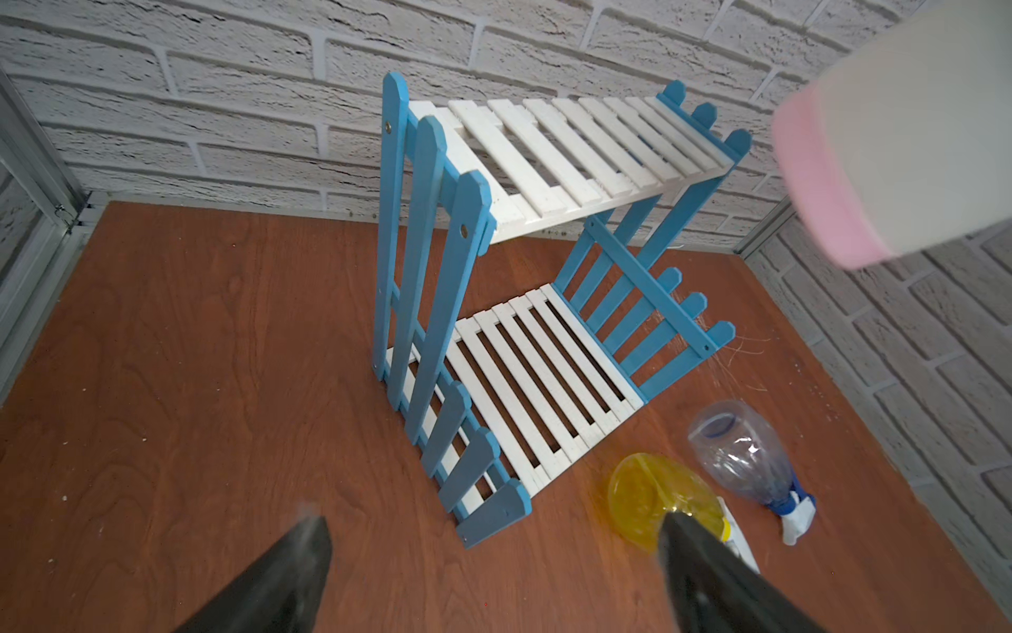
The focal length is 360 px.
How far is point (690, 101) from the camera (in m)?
0.536
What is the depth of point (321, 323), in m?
0.425
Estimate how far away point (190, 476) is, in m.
0.311
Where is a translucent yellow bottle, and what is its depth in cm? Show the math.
Position in the image: (651, 486)
Endpoints: (608, 508), (713, 492)
Span in pixels = √((713 − 608)² + (508 − 492)²) = 106 px
Real span ≈ 10.9 cm
Distance from the camera = focal length × real span ÷ span in pixels = 360 × 10.9 ÷ 106 = 37.0 cm
